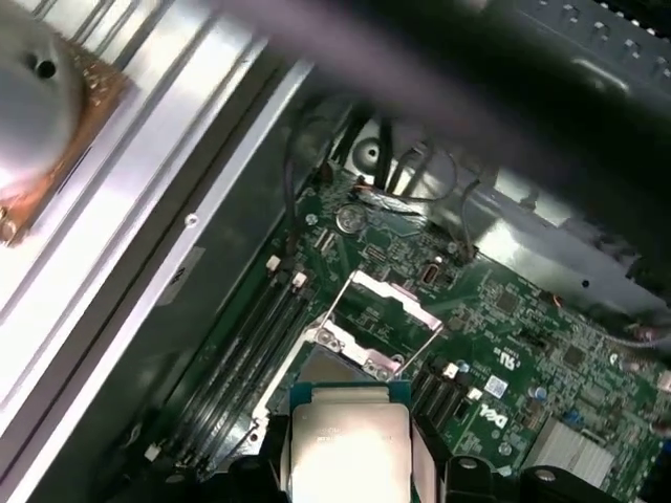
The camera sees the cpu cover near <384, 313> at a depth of 28.7 cm.
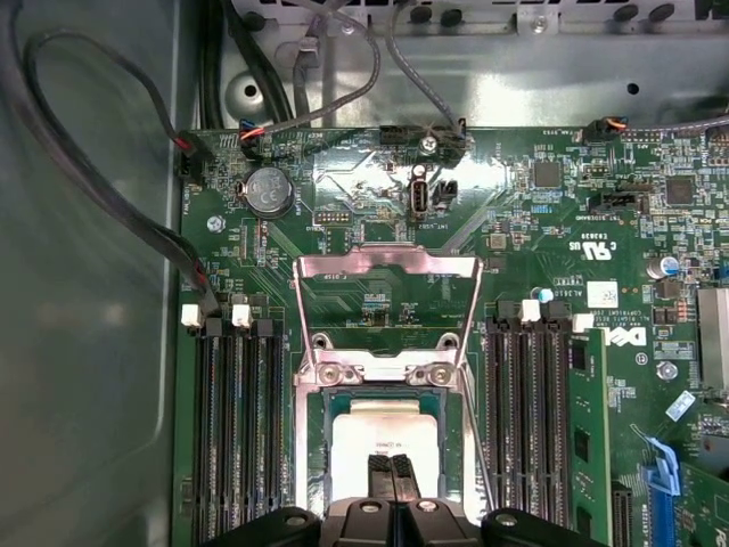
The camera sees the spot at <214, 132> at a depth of 20.3 cm.
